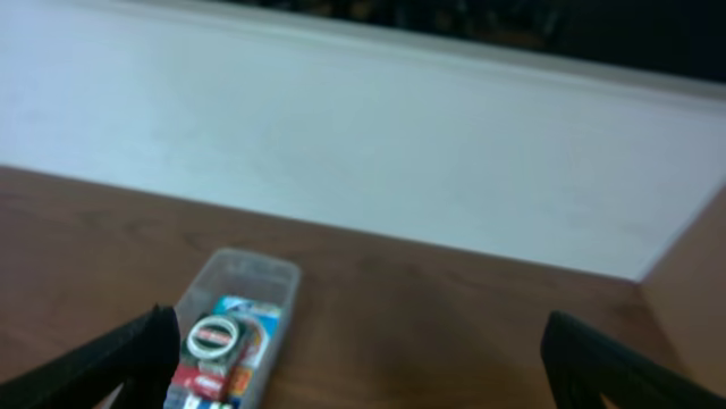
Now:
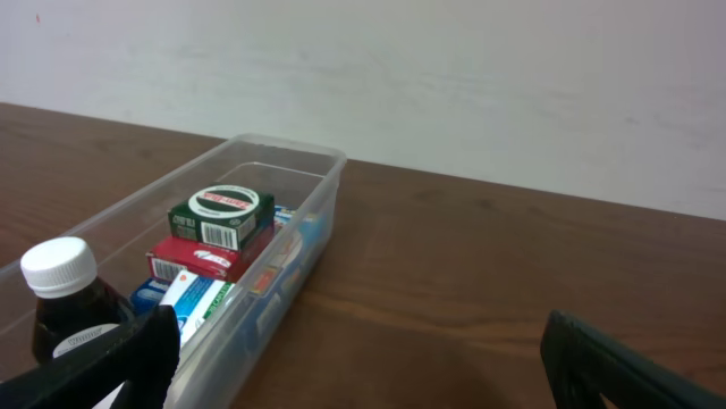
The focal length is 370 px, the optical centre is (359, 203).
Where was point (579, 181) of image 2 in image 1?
[486, 244]
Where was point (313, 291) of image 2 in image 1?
[277, 374]
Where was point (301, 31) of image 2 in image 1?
[260, 130]
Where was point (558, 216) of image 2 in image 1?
[466, 278]
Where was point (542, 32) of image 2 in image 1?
[456, 147]
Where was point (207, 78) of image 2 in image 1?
[179, 157]
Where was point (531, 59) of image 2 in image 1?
[448, 164]
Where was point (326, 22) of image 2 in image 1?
[281, 126]
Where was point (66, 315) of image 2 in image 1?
out of view
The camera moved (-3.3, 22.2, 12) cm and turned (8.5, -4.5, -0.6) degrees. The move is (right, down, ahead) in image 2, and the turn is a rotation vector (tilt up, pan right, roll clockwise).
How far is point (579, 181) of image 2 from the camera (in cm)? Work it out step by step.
In image 1: (486, 244)
Lens distortion: small
Without the rotation = (486, 244) rotated by (-8.5, 4.5, 0.6) degrees = (523, 305)
Parallax in y = 305 − 181 = 124 px
Pixels from centre = 305 − 203 = 102 px
Depth = (focal length × move down − pixels from centre × move ahead) / parallax = (370 × 22.2 − 102 × 12) / 124 = (8214 − 1224) / 124 = 6990 / 124 = 56.4 cm
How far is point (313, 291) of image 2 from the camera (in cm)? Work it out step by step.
In image 1: (277, 374)
Lens distortion: small
Without the rotation = (277, 374) rotated by (-8.5, 4.5, 0.6) degrees = (299, 442)
Parallax in y = 442 − 291 = 151 px
Pixels from centre = 442 − 203 = 239 px
Depth = (focal length × move down − pixels from centre × move ahead) / parallax = (370 × 22.2 − 239 × 12) / 151 = (8214 − 2868) / 151 = 5346 / 151 = 35.4 cm
